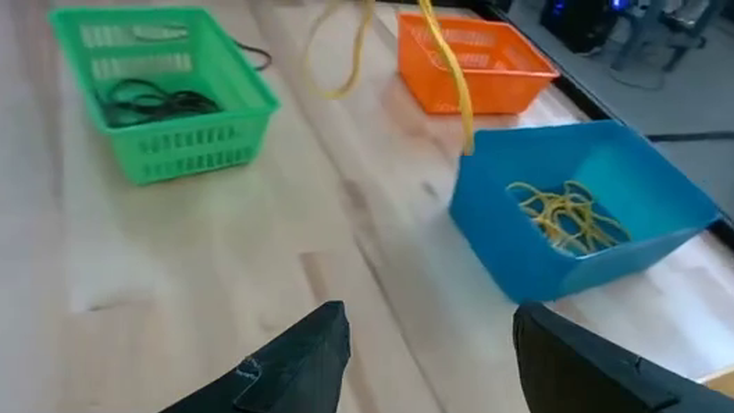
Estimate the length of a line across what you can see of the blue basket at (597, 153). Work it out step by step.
Actual size ≈ 20.4 cm
Edge pixels: (455, 220), (709, 199)
Apparent size = sqrt((709 - 455)^2 + (220 - 199)^2) = 255 px
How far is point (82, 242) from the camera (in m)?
0.271
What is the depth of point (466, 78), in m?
0.433
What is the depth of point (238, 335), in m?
0.257
